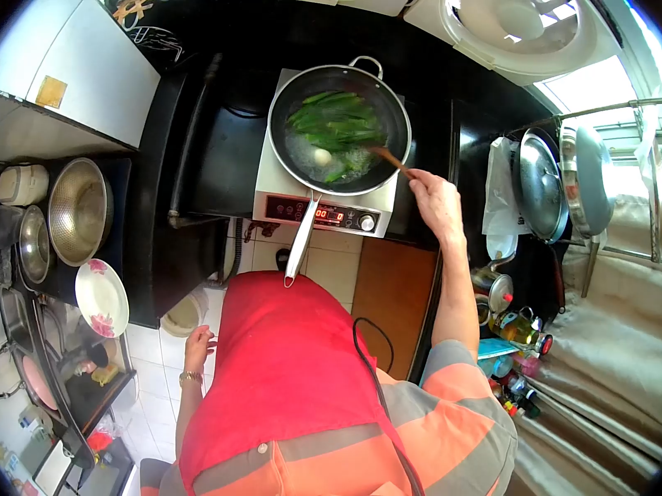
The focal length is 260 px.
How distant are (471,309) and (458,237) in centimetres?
12.5

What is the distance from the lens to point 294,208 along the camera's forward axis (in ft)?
2.024

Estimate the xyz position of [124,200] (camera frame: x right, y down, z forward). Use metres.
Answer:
(-0.488, -0.118, 0.449)

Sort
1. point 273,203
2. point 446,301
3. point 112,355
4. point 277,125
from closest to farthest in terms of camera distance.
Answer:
point 446,301 → point 277,125 → point 273,203 → point 112,355

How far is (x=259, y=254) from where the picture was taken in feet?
4.506

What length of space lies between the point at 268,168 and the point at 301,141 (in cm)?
10.1

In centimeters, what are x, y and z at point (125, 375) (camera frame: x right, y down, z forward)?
(-144.7, 88.0, 117.6)

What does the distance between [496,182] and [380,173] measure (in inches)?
14.36

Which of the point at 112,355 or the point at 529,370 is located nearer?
the point at 529,370

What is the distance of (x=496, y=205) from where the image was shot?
0.648 metres

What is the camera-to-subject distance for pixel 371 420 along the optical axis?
0.194 m

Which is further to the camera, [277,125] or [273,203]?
[273,203]

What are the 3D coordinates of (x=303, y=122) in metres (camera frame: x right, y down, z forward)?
(-0.066, -0.307, 0.566)

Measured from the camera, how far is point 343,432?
185 millimetres

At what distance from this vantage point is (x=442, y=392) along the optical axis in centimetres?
24.7

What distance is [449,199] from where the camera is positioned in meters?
0.386

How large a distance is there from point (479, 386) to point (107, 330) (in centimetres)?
78.1

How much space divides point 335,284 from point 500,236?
957mm

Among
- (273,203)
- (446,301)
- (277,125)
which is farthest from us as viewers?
(273,203)

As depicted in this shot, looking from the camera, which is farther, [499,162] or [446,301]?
[499,162]

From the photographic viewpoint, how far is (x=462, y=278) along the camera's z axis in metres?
0.376

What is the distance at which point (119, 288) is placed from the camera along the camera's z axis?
1.444ft

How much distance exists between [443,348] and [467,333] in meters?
0.082
